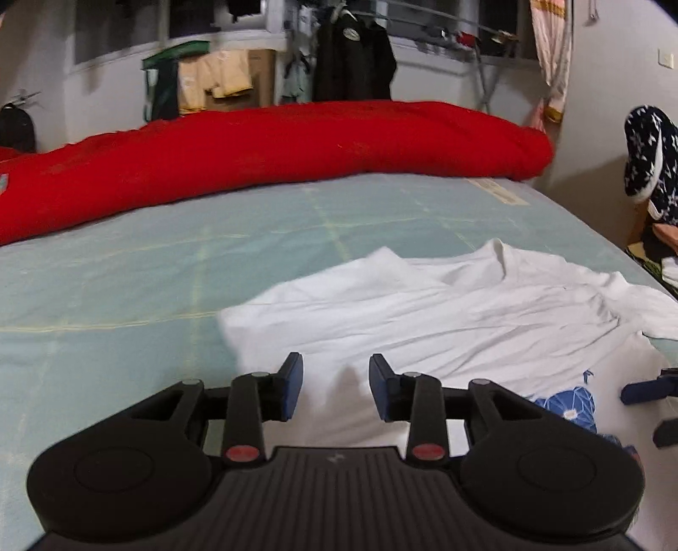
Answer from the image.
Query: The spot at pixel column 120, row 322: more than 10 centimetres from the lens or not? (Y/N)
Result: Y
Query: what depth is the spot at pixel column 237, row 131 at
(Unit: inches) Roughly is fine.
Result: The spot at pixel column 237, row 131 sits about 20 inches away.
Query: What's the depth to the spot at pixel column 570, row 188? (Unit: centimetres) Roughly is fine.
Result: Depth: 137 centimetres.
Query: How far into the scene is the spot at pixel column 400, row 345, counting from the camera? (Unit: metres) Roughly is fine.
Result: That's 0.23 metres.
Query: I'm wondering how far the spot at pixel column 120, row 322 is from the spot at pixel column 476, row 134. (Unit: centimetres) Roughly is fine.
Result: I'd say 76 centimetres.
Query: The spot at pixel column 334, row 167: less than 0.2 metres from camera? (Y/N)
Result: N
